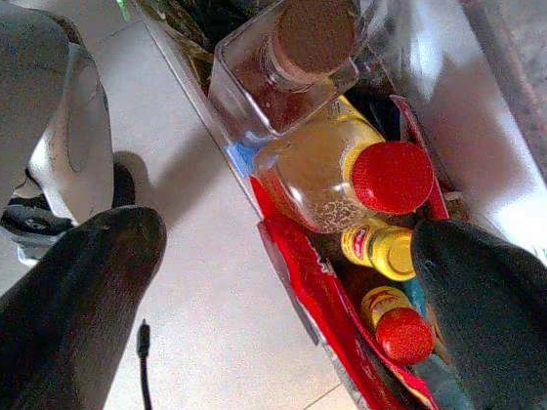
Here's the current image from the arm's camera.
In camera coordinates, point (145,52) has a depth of 58 cm.
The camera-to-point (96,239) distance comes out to 7 cm.
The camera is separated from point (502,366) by 7 cm.
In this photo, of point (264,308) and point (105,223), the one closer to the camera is point (105,223).
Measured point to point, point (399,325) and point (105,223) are 21 cm apart.
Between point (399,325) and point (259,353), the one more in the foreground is point (399,325).
